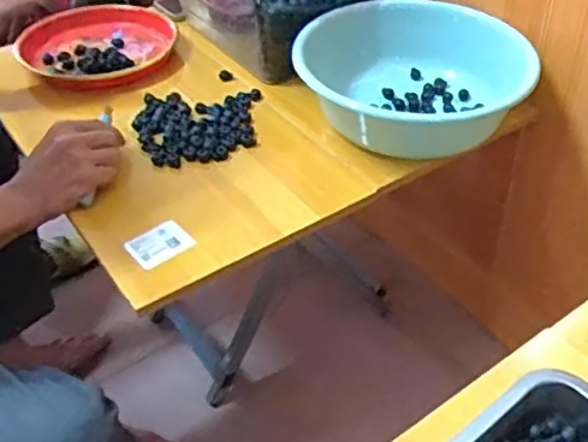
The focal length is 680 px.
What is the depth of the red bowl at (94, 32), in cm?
102.4
